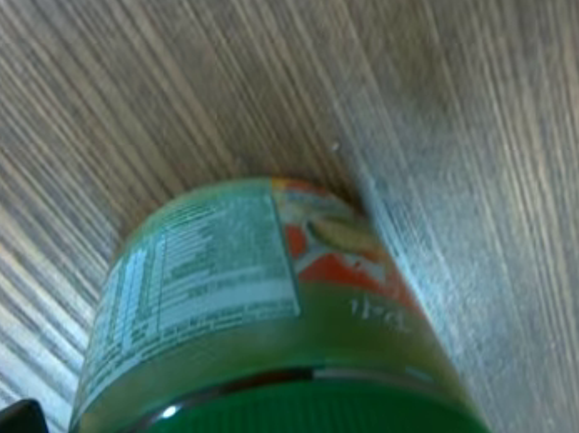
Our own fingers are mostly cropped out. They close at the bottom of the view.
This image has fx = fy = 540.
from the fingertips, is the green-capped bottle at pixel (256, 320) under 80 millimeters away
yes
